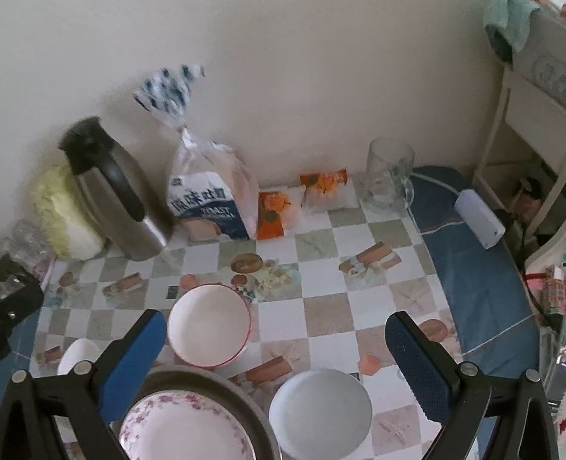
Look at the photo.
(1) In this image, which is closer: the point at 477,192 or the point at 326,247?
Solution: the point at 326,247
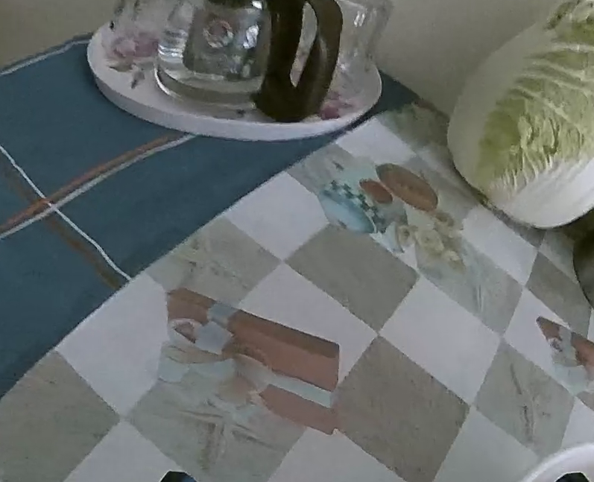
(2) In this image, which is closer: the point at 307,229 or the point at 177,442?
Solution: the point at 177,442
